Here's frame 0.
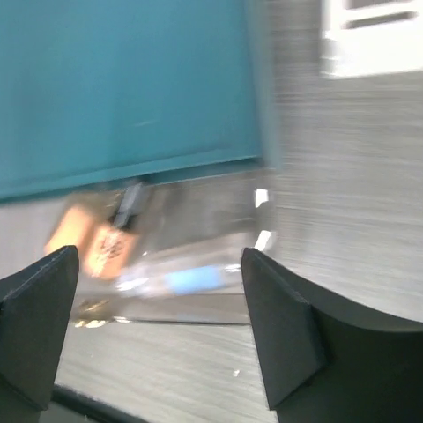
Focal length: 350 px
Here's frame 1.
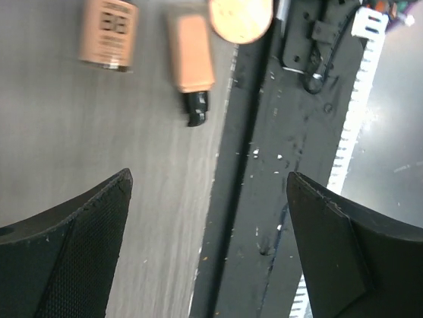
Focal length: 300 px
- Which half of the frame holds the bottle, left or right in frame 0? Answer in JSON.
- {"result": "left"}
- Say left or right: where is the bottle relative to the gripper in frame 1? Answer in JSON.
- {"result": "left"}
